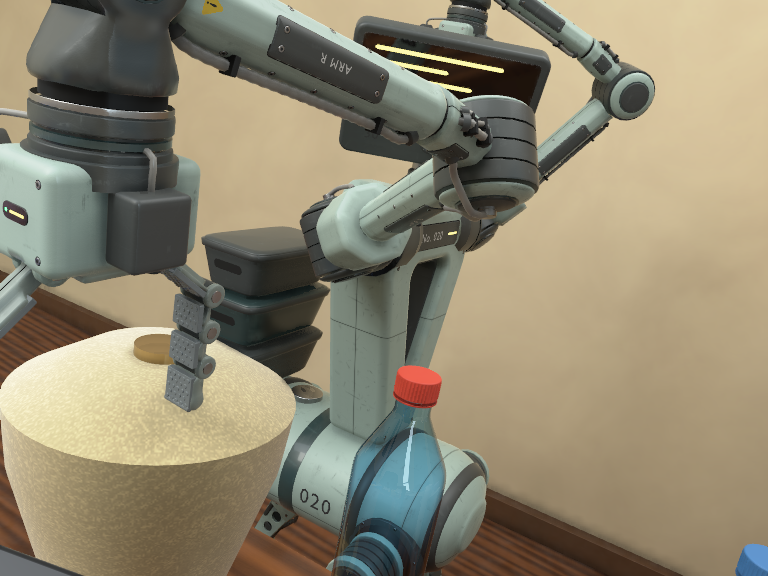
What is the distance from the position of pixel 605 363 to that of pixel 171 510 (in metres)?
1.70

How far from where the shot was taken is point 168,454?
423mm

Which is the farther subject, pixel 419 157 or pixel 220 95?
pixel 220 95

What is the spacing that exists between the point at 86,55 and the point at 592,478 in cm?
200.6

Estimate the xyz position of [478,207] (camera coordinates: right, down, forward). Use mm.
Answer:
(78, -66, 555)

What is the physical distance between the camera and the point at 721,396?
1808mm

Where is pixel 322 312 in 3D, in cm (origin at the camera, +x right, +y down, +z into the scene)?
(-22.0, 8.8, 241.1)

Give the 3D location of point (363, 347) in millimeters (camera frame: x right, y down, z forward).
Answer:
(-31, 90, 1020)

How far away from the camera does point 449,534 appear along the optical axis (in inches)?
40.44

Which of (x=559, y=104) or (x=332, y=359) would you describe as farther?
(x=559, y=104)

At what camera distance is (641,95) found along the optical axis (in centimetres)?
113.6

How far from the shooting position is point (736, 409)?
1.79m

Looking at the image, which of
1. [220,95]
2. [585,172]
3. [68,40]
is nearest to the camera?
[68,40]

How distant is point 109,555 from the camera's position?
44.2 centimetres

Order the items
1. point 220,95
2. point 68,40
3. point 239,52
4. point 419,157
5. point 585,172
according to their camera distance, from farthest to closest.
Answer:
point 220,95 → point 585,172 → point 419,157 → point 239,52 → point 68,40

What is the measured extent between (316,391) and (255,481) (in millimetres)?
751

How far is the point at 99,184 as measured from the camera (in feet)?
0.96

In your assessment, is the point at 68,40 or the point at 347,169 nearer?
the point at 68,40

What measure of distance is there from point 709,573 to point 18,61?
334.4 centimetres

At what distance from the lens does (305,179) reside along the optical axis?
7.755 ft

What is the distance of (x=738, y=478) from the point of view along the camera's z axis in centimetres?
181.7

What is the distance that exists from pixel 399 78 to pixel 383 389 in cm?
68.7

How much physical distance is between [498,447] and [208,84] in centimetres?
167.1
